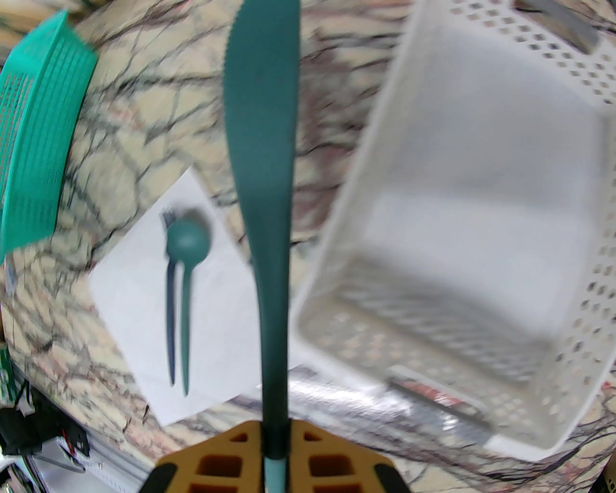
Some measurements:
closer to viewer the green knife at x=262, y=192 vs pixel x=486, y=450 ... green knife at x=262, y=192
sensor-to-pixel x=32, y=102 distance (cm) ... 26.2
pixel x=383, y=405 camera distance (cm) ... 22.8
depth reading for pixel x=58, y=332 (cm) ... 38.8
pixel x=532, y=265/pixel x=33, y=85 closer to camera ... pixel x=532, y=265
